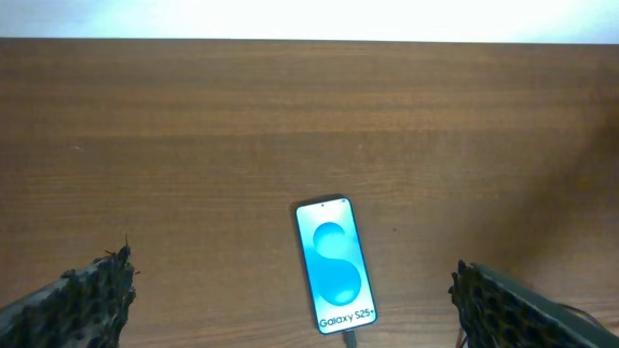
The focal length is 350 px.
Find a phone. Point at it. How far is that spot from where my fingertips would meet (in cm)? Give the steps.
Where the fingertips would meet: at (296, 278), depth ≈ 9.5 cm
Phone: at (327, 227), depth ≈ 45.6 cm
Ahead = object depth - fingertip depth = 45.6 - 9.5 = 36.1 cm
Right of the fingertips ≈ 3.6 cm
Down from the fingertips ≈ 6.1 cm
Total distance = sqrt(ahead^2 + right^2 + down^2) = sqrt(36.1^2 + 3.6^2 + 6.1^2) = 36.8 cm
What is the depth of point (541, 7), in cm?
49.0
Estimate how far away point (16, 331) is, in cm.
6.2
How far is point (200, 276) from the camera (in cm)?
43.2
